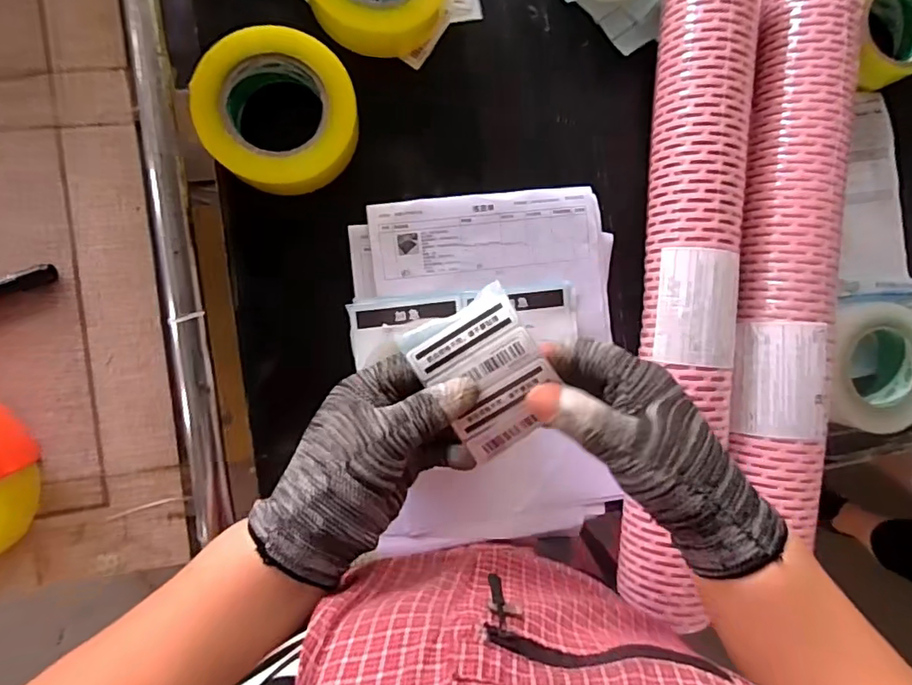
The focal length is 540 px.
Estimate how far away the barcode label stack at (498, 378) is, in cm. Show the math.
Edges: (434, 321), (514, 444)
Actual size ≈ 8.8 cm
Apparent size = √((514 - 434)² + (444 - 321)²) = 147 px
Depth = focal length × actual size / apparent size = 540 × 8.8 / 147 = 32.3 cm
